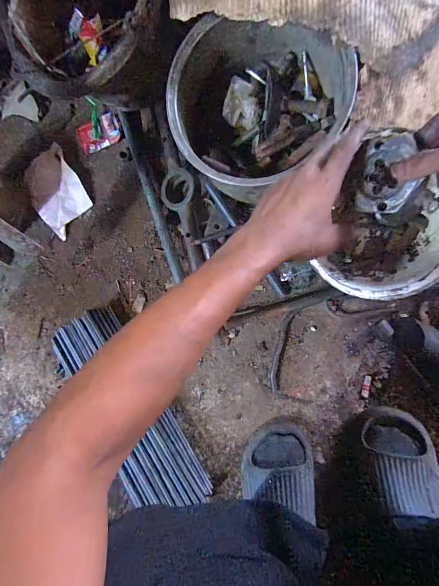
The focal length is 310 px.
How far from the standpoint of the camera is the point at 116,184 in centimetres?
61.0

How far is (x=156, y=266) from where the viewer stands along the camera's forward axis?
588mm

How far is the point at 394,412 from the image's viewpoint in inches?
18.62

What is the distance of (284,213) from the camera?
0.302m

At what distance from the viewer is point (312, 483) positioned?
0.471 m

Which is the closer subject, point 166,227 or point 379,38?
point 379,38

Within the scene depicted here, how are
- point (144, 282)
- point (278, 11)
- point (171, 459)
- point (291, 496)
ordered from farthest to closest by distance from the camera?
point (144, 282), point (171, 459), point (291, 496), point (278, 11)

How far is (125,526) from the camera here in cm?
34.2

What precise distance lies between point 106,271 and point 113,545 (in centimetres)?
41.8

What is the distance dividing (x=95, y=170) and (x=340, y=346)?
0.558 metres

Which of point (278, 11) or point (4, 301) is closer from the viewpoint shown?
point (278, 11)

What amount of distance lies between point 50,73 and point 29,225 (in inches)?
10.82

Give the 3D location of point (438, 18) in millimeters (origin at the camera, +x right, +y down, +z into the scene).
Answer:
(276, -345, 396)

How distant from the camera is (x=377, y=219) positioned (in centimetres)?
49.1

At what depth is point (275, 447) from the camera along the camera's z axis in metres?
0.491

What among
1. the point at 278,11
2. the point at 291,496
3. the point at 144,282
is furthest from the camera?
the point at 144,282

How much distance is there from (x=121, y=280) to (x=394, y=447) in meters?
0.519

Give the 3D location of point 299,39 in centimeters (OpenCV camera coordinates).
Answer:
(11.2, -35.4, 44.1)

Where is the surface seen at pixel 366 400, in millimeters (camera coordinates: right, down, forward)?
(235, 171, 502)

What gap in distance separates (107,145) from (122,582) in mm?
658

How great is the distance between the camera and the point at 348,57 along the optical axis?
0.367 m

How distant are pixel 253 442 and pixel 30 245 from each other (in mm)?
467

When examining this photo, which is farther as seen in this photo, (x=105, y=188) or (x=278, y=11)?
(x=105, y=188)
